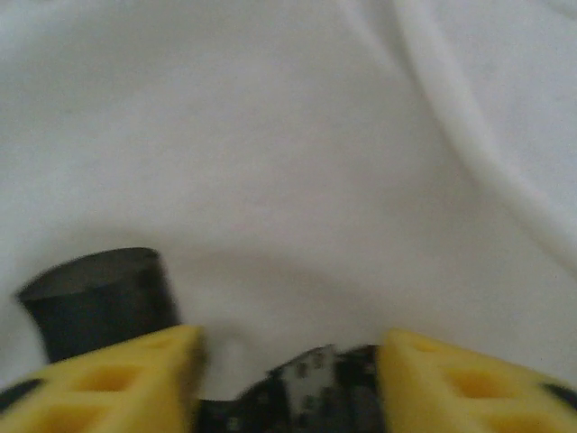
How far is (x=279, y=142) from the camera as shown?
9.6cm

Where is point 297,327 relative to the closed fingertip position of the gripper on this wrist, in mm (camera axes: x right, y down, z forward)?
(2, -3, 3)

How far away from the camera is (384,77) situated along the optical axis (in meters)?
0.098

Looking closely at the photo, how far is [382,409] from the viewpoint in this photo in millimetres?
90

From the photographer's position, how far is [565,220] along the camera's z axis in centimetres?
10.3

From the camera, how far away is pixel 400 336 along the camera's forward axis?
8.4 centimetres

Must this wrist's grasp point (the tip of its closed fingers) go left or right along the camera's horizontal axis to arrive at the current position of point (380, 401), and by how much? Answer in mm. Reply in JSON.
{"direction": "right", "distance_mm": 23}

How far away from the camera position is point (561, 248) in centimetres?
10.3

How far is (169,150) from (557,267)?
115mm

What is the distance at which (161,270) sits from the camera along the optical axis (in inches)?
3.62

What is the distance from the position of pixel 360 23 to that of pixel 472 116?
4.1 centimetres

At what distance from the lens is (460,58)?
10.0cm

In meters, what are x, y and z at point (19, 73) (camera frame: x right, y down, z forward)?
(-0.070, -0.037, 0.091)

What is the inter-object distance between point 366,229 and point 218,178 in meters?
0.043

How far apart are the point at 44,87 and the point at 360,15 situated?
0.285ft

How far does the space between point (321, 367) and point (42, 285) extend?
73mm

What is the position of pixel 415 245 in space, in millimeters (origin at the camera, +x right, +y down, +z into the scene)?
(36, 8, 100)

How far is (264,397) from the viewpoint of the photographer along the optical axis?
0.091 m

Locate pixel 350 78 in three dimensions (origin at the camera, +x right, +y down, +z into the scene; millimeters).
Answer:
(18, -38, 98)

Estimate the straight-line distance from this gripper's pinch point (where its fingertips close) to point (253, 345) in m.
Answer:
0.011

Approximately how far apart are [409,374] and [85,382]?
0.205 ft

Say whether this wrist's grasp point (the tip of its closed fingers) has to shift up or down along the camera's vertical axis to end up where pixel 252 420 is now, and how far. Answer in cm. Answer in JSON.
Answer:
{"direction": "down", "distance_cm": 1.8}
